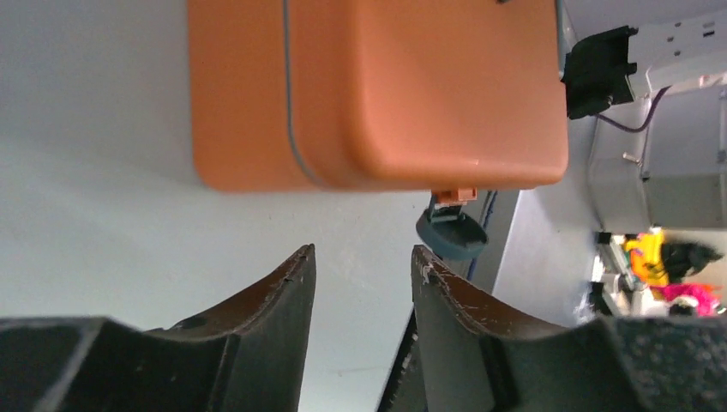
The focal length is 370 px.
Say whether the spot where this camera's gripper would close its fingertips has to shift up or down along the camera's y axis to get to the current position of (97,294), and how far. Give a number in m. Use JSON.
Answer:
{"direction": "down", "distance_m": 0.029}

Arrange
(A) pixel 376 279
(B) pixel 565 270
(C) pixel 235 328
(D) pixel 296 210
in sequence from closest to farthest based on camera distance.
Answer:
1. (C) pixel 235 328
2. (D) pixel 296 210
3. (A) pixel 376 279
4. (B) pixel 565 270

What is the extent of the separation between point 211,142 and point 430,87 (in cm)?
12.9

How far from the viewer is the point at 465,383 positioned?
70 mm

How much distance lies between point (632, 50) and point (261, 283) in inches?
19.61

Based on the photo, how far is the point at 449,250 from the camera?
200mm

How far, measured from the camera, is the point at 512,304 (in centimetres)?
52.4

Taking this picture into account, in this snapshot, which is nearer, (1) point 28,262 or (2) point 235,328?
(2) point 235,328

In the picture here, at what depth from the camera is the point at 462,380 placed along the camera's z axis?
7.3 cm

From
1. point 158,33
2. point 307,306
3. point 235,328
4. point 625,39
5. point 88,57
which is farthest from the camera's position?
point 625,39

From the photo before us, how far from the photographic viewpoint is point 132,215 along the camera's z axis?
211 mm

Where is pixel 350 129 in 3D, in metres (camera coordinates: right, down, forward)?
(-0.005, -0.026, 0.125)

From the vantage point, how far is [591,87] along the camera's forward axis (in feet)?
1.44

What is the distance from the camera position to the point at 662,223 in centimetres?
74.6

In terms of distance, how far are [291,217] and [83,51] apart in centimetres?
15.8

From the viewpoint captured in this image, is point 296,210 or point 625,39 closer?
point 296,210

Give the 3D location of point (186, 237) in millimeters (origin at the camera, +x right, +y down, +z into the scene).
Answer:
(-113, 19, 231)

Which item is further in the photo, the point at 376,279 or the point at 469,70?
the point at 376,279

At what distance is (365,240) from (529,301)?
14.06 inches

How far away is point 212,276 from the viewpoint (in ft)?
0.79

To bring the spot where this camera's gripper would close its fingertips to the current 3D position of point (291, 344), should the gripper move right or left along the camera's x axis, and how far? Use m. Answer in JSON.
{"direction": "left", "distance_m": 0.019}

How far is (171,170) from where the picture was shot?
226 mm

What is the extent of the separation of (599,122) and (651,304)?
50.7 cm

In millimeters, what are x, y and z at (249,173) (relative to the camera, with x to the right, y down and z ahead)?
(-60, -17, 190)

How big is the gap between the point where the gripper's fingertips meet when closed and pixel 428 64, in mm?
81

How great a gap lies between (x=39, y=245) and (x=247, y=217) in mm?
111

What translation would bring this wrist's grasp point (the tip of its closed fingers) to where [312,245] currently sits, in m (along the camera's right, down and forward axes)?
(-0.021, -0.003, 0.005)
